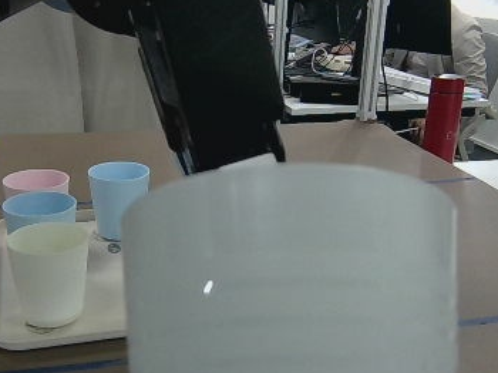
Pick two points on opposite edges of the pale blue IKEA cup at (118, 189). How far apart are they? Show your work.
True size: about 10.3 cm
Edges: (118, 161), (118, 239)
Size in the image = 239 - 161 = 78 px
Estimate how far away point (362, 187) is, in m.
0.162
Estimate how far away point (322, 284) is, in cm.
15.6
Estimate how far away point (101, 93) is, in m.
1.890
